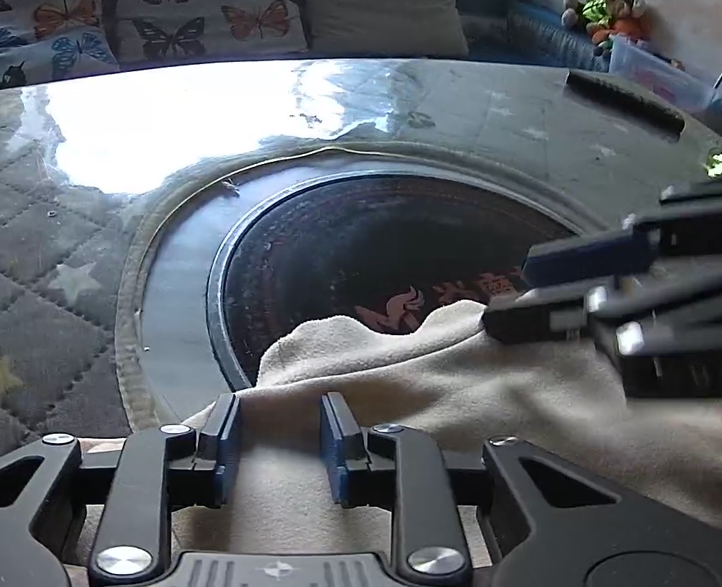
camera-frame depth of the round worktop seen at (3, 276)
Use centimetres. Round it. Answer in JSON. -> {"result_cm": 21}
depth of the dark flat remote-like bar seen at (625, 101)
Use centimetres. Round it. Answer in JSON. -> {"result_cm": 58}
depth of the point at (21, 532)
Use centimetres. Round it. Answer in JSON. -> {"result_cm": 6}
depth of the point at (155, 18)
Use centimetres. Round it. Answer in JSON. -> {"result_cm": 139}
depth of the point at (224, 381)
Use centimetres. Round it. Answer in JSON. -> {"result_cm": 19}
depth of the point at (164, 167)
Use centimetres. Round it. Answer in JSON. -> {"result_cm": 31}
